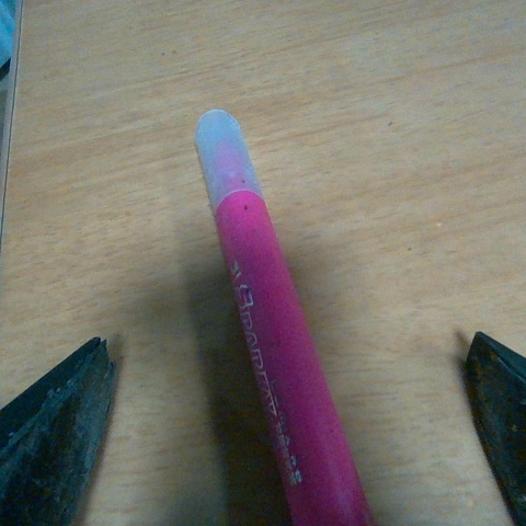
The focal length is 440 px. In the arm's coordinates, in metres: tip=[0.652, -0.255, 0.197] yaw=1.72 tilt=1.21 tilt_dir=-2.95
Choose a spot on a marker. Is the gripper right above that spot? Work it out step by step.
Marker: at (270, 330)
Going straight down, the gripper lands at: (279, 361)
Offset right in the image ≈ -0.002 m
Offset up in the image ≈ 0.000 m
Image right, in the arm's axes = (cos(yaw), sin(yaw)) = (cos(1.72), sin(1.72)) = (-0.149, 0.989)
Image up, in the arm's axes = (-sin(yaw), cos(yaw)) = (-0.989, -0.149)
Move = offset right × image right + offset up × image up = -0.002 × (-0.149, 0.989) + 0.000 × (-0.989, -0.149) = (0.000, -0.002) m
Goal = tip + move = (0.652, -0.255) + (0.000, -0.002) = (0.652, -0.257) m
Distance to move = √(0.000² + (-0.002)²) = 0.002 m
Lined up (within 0.02 m)? 0.002 < 0.02, so yes
